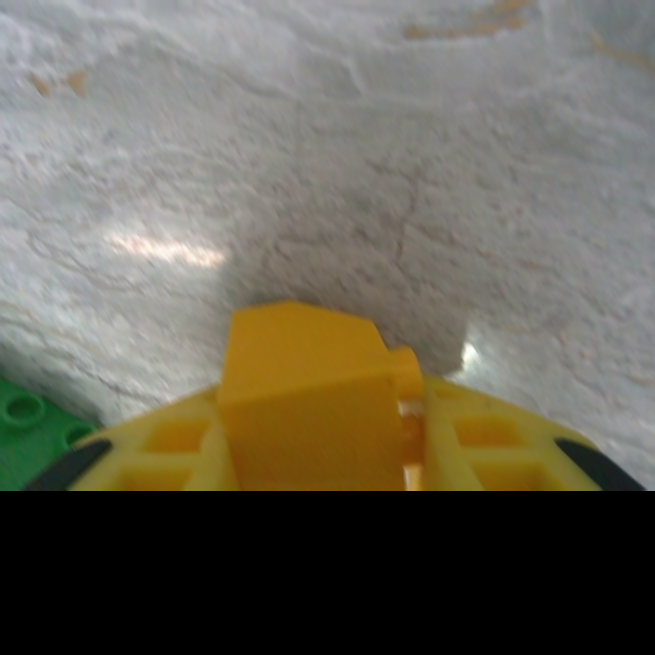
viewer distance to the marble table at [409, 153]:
81 millimetres
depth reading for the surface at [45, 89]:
80 millimetres
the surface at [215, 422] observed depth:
70 millimetres
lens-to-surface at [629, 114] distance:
76 millimetres
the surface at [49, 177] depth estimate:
87 millimetres
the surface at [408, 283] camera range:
91 millimetres
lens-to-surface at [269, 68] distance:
77 millimetres
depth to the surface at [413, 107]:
78 millimetres
